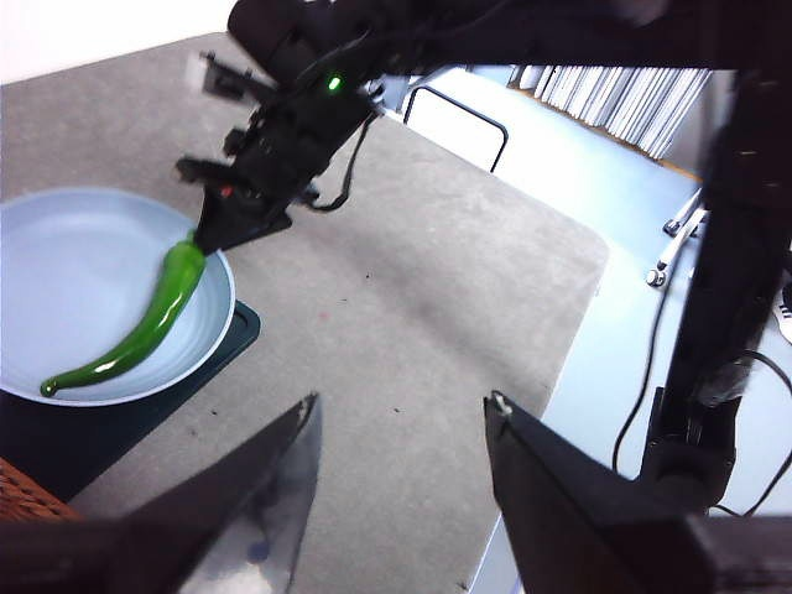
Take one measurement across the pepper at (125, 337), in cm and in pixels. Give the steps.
Actual span ≈ 14.2 cm
Opposite edges: (79, 387), (204, 255)
Apparent span = √((204 − 79)² + (387 − 255)²) = 182 px
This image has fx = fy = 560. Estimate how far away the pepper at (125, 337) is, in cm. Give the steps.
Distance from the camera = focal length × actual span / apparent span = 560 × 14.2 / 182 = 43.7 cm
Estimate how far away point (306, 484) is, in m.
0.115
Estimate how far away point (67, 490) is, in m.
0.406
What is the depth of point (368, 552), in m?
0.445
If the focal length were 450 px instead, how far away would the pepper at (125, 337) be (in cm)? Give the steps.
Distance from the camera = focal length × actual span / apparent span = 450 × 14.2 / 182 = 35.1 cm
